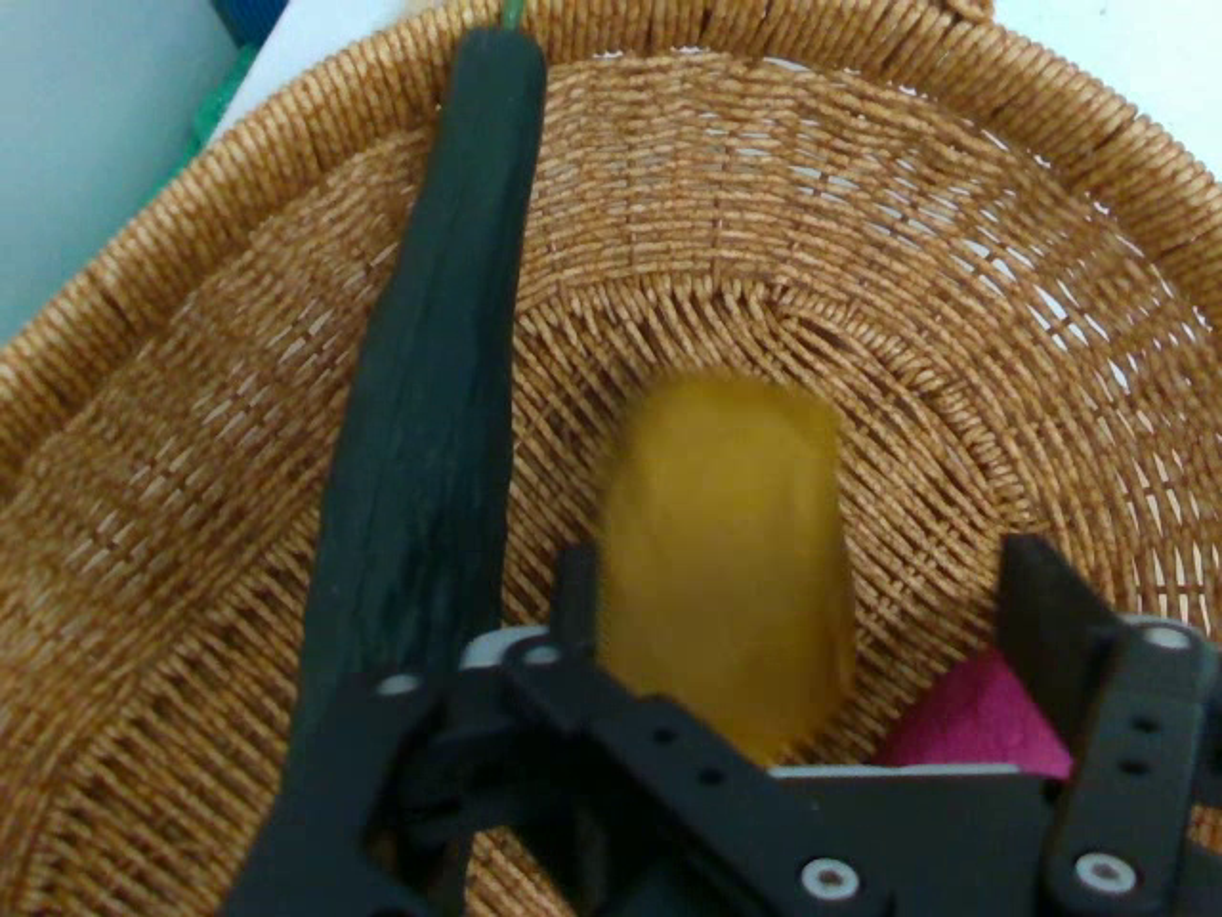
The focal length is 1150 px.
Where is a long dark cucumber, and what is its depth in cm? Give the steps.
Location: (430, 423)
Endpoints: (354, 385), (508, 402)
Span in pixels = √((508 − 354)² + (402 − 385)²) = 155 px
Actual span ≈ 2.8 cm
Distance from the camera = focal length × actual span ÷ span in pixels = 1150 × 2.8 ÷ 155 = 20.8 cm
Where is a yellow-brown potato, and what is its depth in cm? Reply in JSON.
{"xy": [726, 554], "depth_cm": 26.7}
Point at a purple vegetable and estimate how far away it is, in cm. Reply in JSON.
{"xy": [965, 723], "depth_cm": 24.7}
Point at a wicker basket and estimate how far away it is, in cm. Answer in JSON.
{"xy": [174, 268], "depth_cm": 23.8}
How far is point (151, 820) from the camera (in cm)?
26.1
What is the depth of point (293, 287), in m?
0.25
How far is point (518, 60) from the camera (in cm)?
23.7
